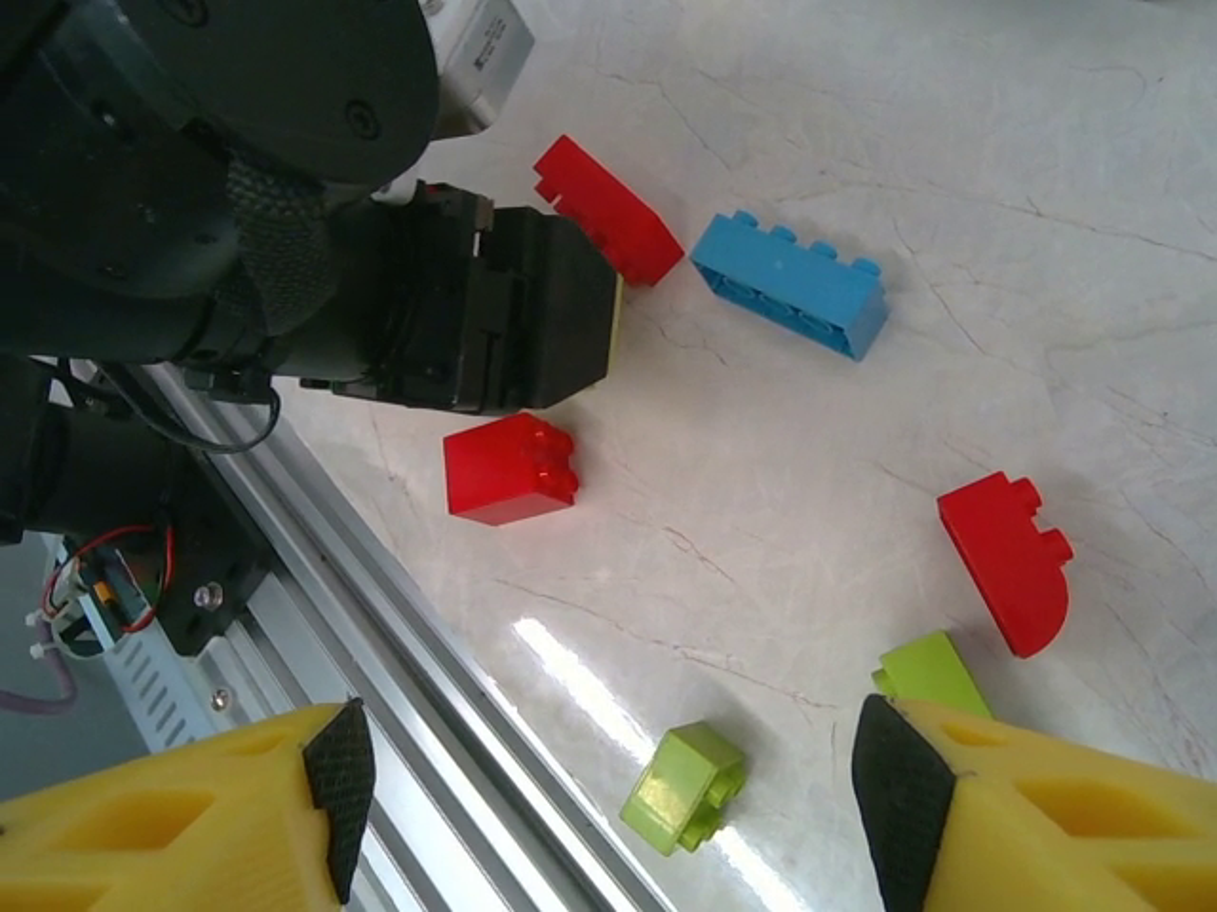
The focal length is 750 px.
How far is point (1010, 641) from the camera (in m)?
0.198
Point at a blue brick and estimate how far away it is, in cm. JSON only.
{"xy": [826, 299], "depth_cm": 23.8}
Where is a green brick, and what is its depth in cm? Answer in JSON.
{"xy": [695, 774], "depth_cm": 22.2}
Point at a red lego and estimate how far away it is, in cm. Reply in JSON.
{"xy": [1012, 559], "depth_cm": 20.0}
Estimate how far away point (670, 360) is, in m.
0.293
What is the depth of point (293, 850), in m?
0.073
